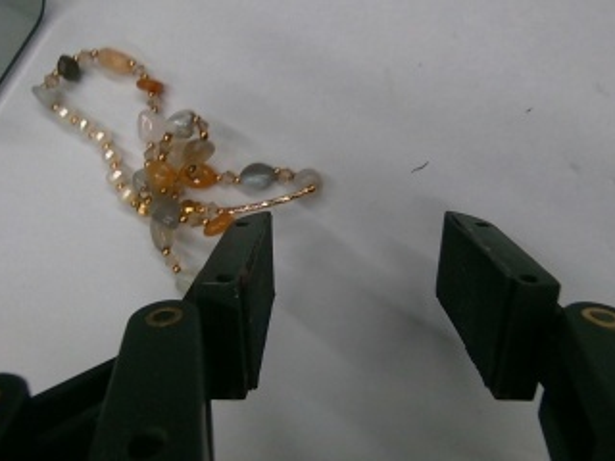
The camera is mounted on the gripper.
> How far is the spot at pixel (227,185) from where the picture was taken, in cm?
12.5 centimetres
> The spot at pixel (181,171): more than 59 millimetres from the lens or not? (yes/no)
yes
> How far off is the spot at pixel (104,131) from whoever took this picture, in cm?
13.2 centimetres
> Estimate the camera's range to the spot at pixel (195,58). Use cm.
13.4 centimetres
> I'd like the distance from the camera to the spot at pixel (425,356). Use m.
0.113 metres
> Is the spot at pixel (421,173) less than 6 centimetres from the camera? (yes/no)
no
